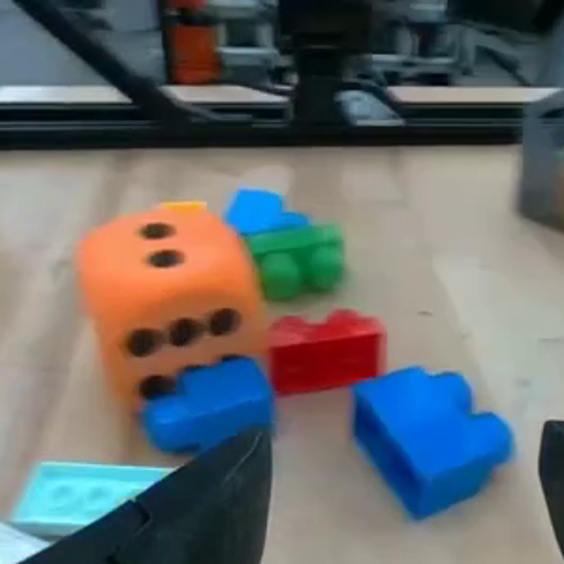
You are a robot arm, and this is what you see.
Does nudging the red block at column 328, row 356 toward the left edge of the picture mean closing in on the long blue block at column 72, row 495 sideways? yes
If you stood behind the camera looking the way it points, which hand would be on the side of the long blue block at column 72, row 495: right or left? left
